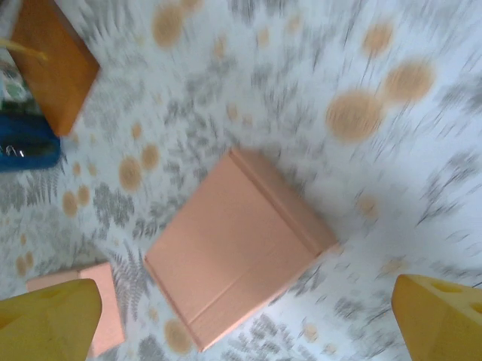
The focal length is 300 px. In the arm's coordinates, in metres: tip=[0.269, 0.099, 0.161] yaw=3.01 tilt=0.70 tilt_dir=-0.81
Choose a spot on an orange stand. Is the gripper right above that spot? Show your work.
Orange stand: pixel (56, 68)
Spot straight below the gripper: (354, 222)
Offset right in the image ≈ -0.380 m
Offset up in the image ≈ 0.186 m
Image right, in the arm's axes = (cos(yaw), sin(yaw)) = (cos(3.01), sin(3.01)) = (-0.991, 0.131)
Image up, in the arm's axes = (-sin(yaw), cos(yaw)) = (-0.131, -0.991)
Move = offset right × image right + offset up × image up = -0.380 × (-0.991, 0.131) + 0.186 × (-0.131, -0.991) = (0.352, -0.234) m
Target = tip + move = (0.269, 0.099) + (0.352, -0.234) = (0.621, -0.135) m
Distance to move = √(0.352² + (-0.234)²) = 0.423 m
Lined up (within 0.02 m)? 0.423 ≥ 0.02, so no
